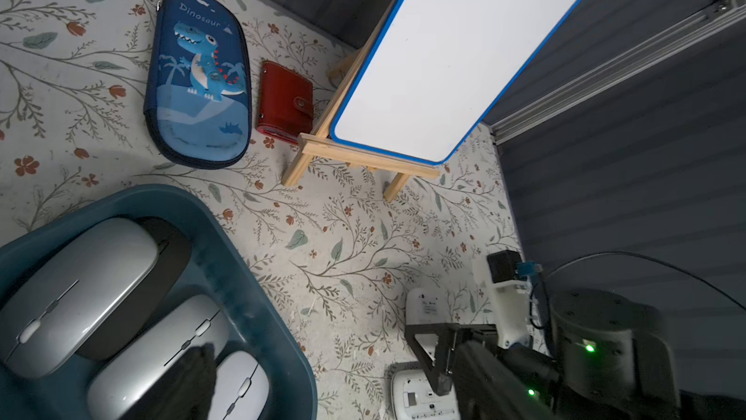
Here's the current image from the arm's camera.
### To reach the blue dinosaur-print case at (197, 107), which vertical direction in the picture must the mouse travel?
up

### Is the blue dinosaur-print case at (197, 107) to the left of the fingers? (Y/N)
Y

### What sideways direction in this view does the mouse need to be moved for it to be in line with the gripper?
right

